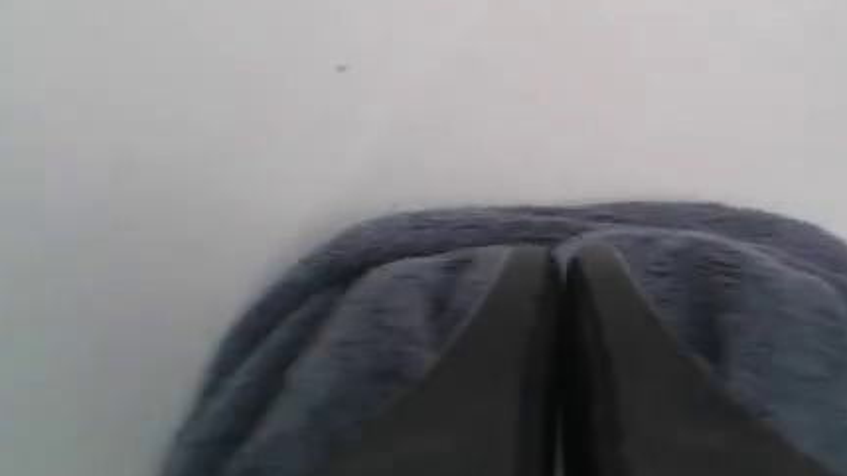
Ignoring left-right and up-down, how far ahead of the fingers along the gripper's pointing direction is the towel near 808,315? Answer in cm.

Roughly 4.1 cm ahead of the tips.

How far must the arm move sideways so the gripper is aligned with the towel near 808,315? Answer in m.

0.043 m to the right, more or less.

